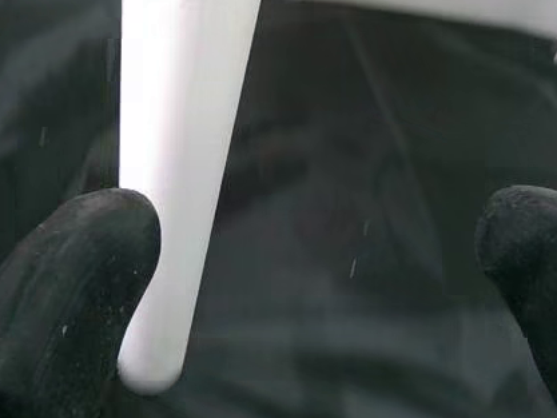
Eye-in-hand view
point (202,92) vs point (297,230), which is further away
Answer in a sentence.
My answer is point (297,230).

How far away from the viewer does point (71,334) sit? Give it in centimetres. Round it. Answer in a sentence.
It's 7 cm away.

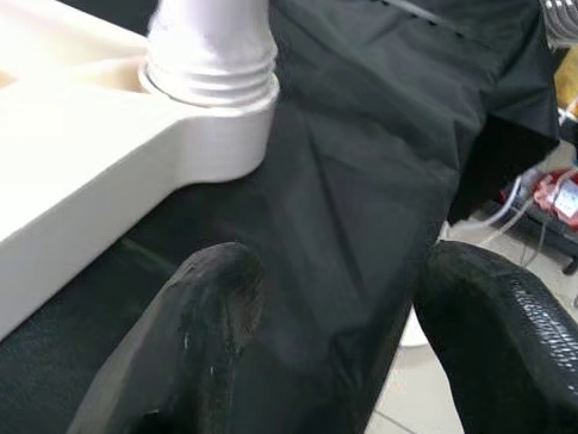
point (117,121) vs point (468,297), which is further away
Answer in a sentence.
My answer is point (117,121).

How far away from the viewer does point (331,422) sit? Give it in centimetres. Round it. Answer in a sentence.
It's 14 cm away.

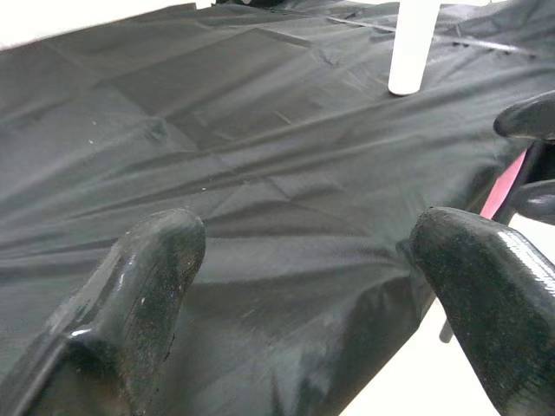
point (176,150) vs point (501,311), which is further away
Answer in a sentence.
My answer is point (176,150).

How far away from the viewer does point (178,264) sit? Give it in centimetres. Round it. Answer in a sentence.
It's 8 cm away.

